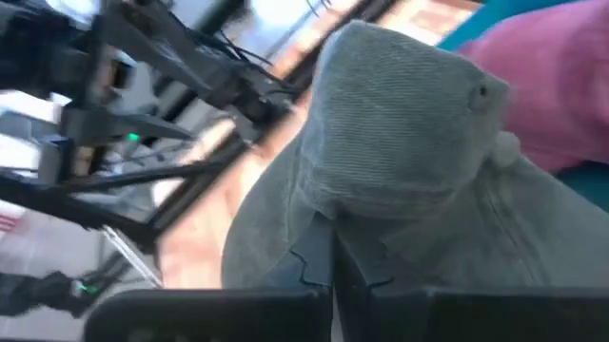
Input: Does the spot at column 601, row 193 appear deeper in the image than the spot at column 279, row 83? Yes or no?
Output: No
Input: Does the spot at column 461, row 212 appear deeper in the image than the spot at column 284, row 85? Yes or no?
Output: No
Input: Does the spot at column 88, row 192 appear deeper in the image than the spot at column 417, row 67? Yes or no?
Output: Yes
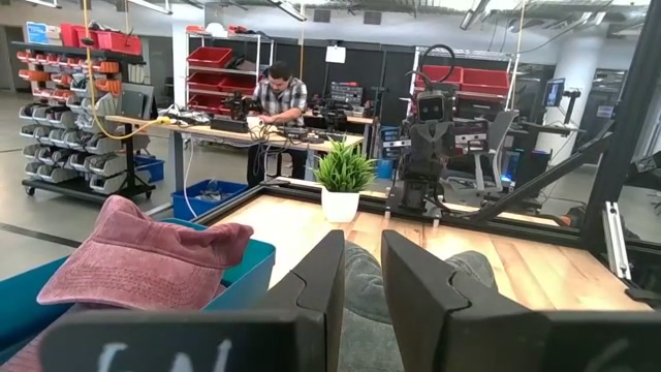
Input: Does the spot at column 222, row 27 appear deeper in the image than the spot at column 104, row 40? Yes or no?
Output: Yes
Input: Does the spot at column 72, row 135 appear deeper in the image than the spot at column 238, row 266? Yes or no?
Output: Yes
